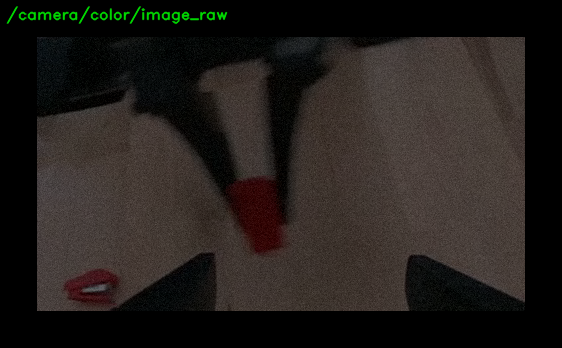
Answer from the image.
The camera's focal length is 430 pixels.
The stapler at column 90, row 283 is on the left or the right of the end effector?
Left

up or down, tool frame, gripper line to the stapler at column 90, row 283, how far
Down 12.5 centimetres

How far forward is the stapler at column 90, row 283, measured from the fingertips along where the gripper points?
Approximately 20.2 centimetres

